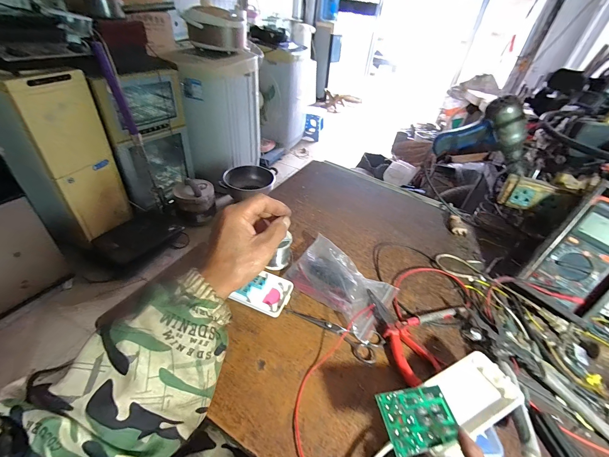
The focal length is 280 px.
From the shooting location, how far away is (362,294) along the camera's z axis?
1.409 feet

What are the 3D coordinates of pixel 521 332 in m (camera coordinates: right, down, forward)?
(0.332, 0.158, 0.430)

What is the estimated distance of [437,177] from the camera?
196.8 centimetres

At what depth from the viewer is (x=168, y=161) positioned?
5.969 feet

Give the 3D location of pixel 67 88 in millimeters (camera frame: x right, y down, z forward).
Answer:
(-882, -519, 1050)

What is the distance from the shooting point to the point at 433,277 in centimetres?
49.5

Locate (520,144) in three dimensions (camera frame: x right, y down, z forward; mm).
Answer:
(407, -159, 532)

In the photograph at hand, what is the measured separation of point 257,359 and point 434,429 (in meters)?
0.20

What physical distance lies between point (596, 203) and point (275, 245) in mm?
499

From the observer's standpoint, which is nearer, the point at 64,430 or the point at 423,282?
the point at 64,430

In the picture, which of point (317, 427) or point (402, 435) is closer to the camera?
point (402, 435)

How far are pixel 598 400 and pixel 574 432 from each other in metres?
0.06

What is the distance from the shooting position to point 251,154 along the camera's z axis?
2057mm

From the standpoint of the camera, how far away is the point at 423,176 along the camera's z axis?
81.49 inches

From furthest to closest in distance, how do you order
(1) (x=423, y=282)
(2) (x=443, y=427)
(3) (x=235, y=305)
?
1. (1) (x=423, y=282)
2. (3) (x=235, y=305)
3. (2) (x=443, y=427)

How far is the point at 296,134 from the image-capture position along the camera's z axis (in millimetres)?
2671

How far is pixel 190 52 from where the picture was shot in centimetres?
155.7

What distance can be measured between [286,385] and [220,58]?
70.62 inches

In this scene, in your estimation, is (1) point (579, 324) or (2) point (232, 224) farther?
(1) point (579, 324)

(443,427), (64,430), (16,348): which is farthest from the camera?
(16,348)

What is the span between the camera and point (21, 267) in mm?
1107

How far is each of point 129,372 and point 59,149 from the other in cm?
123.9

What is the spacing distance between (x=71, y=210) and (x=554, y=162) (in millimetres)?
1615
